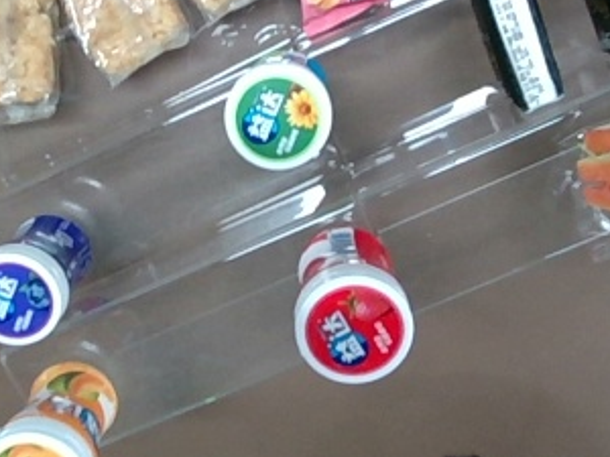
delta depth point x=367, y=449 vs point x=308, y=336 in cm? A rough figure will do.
27 centimeters, approximately.
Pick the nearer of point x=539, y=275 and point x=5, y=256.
Pretty sure it's point x=5, y=256.
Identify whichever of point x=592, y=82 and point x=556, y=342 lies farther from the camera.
I'd go with point x=556, y=342.
